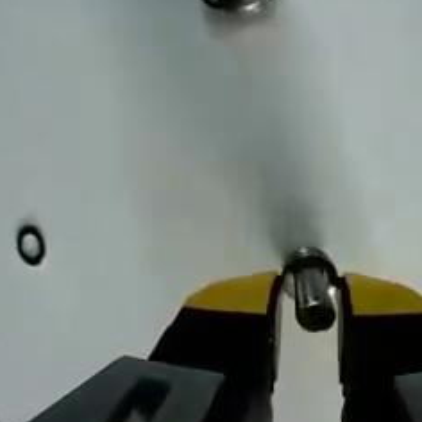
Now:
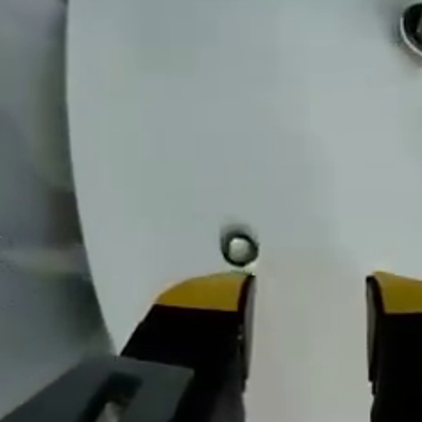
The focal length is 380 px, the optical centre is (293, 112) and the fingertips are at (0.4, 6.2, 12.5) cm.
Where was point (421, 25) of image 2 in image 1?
out of view
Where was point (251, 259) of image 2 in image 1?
[41, 257]
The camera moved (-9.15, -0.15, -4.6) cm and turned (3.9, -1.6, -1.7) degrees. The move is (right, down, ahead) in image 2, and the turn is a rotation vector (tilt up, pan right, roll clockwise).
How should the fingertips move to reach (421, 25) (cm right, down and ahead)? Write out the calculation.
Match in image 1: out of view, so can't triangulate
Depth by eye ~ 18.7 cm
Right of the camera ~ 6.6 cm
Down from the camera ~ -4.5 cm
From the fingertips = (right, down, depth) - fingertips = (6.6, -4.5, 18.7) - (0.4, 6.2, 12.5) = (6.2, -10.7, 6.2) cm
Between the fingers? no
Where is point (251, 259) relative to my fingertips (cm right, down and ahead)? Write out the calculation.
Match in image 1: (41, 257)
Lens distortion: too large to triangulate
Depth by eye ~ 18.1 cm
Right of the camera ~ -2.1 cm
Down from the camera ~ 7.4 cm
From the fingertips = (right, down, depth) - fingertips = (-2.1, 7.4, 18.1) - (0.4, 6.2, 12.5) = (-2.5, 1.2, 5.6) cm
Between the fingers? no
